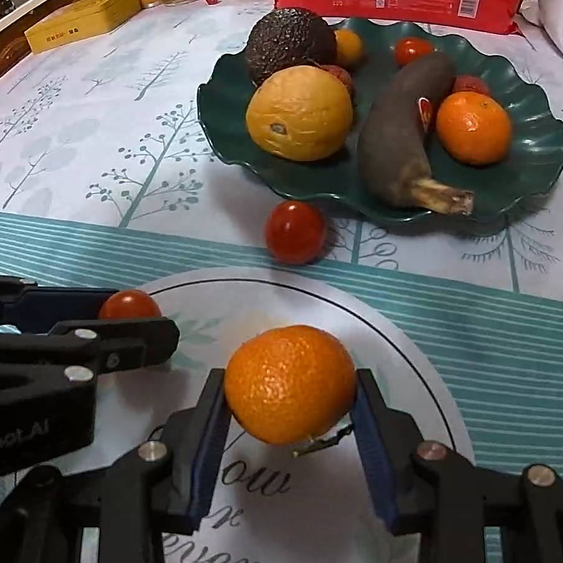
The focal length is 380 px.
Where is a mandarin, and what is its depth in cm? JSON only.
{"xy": [289, 384], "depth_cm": 9.7}
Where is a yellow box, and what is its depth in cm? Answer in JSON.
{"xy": [85, 18], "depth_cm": 39.1}
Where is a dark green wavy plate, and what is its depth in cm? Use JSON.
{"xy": [531, 164], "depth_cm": 17.8}
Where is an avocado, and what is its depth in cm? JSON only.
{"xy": [289, 40], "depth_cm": 20.5}
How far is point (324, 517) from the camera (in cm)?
11.6
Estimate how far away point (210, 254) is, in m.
0.181
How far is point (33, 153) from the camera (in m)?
0.256
